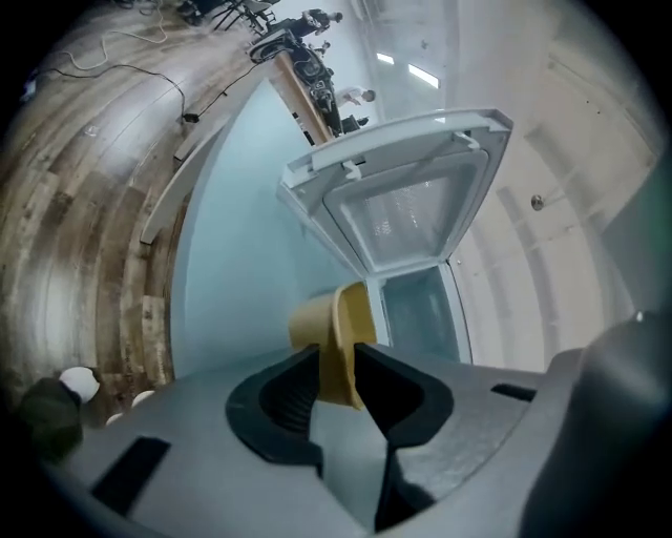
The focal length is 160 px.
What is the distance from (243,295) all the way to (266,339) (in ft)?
0.113

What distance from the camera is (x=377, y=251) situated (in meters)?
0.315

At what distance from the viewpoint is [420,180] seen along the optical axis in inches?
5.99

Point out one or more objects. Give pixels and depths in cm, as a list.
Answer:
- food container [320, 323]: 11.6 cm

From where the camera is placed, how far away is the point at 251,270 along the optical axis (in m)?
0.102

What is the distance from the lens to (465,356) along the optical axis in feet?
0.996

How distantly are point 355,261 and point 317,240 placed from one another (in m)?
0.117

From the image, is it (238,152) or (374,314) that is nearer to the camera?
(238,152)

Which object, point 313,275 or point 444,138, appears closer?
point 444,138

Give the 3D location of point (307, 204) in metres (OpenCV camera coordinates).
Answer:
(-0.033, -0.069, 0.164)

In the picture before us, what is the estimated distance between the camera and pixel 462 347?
0.313 metres

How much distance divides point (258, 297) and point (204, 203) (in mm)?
70

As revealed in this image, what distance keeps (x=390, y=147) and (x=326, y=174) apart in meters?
0.061

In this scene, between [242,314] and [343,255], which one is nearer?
[242,314]

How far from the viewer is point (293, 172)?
14.3 cm

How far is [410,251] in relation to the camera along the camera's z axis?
33.0 cm

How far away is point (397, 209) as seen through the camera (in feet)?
0.668

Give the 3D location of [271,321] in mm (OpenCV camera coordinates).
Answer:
(-48, 39, 108)
